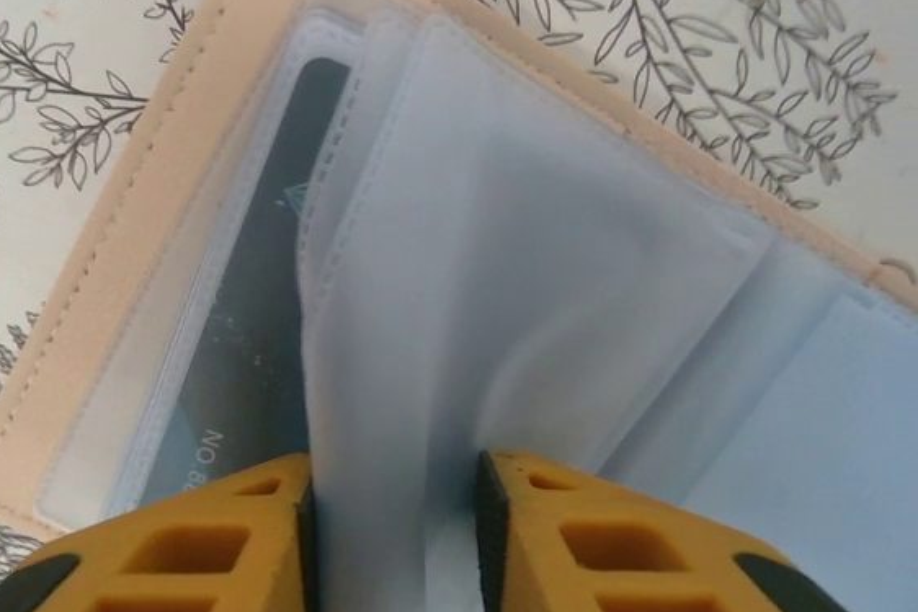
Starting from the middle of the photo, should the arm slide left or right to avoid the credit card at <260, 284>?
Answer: Right.
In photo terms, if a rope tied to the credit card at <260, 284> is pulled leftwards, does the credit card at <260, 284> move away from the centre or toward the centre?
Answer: Away from the centre.
